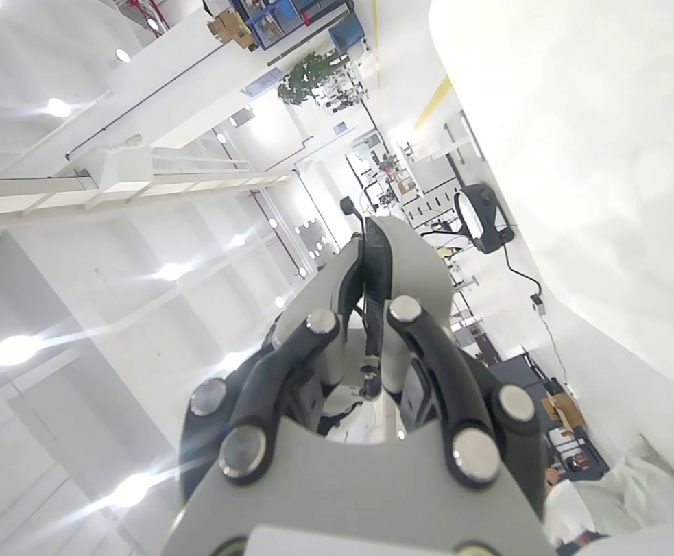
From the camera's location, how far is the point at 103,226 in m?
5.180

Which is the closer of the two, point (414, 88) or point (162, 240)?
point (414, 88)

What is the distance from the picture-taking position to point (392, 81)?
4.201 meters

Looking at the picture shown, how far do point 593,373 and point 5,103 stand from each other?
7.348m

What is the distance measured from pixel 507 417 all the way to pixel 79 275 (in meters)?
5.950

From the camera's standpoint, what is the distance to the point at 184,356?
5469mm

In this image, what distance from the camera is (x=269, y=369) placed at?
8.0 cm

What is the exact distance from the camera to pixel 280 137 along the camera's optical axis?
6.743 m

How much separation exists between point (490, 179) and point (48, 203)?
584.1 centimetres

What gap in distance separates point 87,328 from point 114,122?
9.765 feet

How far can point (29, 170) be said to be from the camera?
14.617 feet

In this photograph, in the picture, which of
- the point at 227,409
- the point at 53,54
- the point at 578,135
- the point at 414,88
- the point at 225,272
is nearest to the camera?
the point at 227,409

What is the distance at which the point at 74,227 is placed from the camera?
4.848 meters

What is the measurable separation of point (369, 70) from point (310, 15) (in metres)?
1.558

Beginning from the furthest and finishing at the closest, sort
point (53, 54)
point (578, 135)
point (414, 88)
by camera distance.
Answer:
point (53, 54) → point (414, 88) → point (578, 135)

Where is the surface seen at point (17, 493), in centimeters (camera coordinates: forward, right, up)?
(396.2, -342.0, -226.4)

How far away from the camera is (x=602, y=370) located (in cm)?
253.0

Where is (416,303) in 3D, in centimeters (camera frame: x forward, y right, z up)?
(8.9, 2.4, -0.7)

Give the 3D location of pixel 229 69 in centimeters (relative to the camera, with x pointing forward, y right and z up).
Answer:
(415.4, -154.2, 302.2)

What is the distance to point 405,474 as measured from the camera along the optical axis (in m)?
0.060

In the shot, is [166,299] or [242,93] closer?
[242,93]

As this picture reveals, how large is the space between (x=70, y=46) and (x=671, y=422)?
25.432 feet

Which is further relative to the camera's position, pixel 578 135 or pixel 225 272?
pixel 225 272
